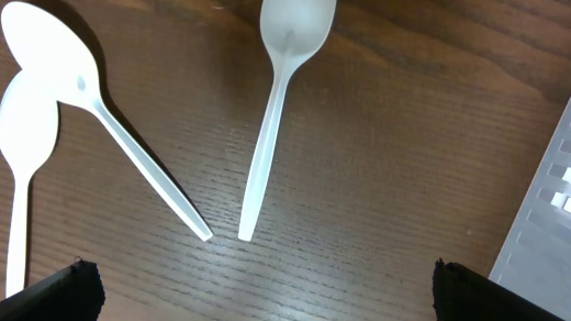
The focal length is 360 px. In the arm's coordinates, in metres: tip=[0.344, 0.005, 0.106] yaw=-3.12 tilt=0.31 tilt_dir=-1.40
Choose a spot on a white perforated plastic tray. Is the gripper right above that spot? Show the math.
White perforated plastic tray: pixel (553, 259)
Going straight down, the gripper lands at: (271, 182)
Offset right in the image ≈ 0.141 m
Offset up in the image ≈ -0.029 m
Image right, in the arm's axes = (cos(yaw), sin(yaw)) = (cos(-3.12), sin(-3.12)) = (-1.000, -0.022)
Image up, in the arm's axes = (-sin(yaw), cos(yaw)) = (0.022, -1.000)
Move = offset right × image right + offset up × image up = 0.141 × (-1.000, -0.022) + (-0.029) × (0.022, -1.000) = (-0.142, 0.026) m
New position = tip + move = (0.344, 0.005) + (-0.142, 0.026) = (0.202, 0.031) m
Length of the move = √((-0.142)² + 0.026²) = 0.144 m
Lined up (within 0.02 m)? 0.144 ≥ 0.02, so no
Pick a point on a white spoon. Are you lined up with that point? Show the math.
White spoon: pixel (26, 121)
Going straight down, the gripper lands at: (271, 182)
Offset right in the image ≈ -0.147 m
Offset up in the image ≈ 0.035 m
Image right, in the arm's axes = (cos(yaw), sin(yaw)) = (cos(-3.12), sin(-3.12)) = (-1.000, -0.022)
Image up, in the arm's axes = (-sin(yaw), cos(yaw)) = (0.022, -1.000)
Move = offset right × image right + offset up × image up = -0.147 × (-1.000, -0.022) + 0.035 × (0.022, -1.000) = (0.148, -0.032) m
New position = tip + move = (0.344, 0.005) + (0.148, -0.032) = (0.492, -0.027) m
Length of the move = √(0.148² + (-0.032)²) = 0.151 m
Lined up (within 0.02 m)? 0.151 ≥ 0.02, so no
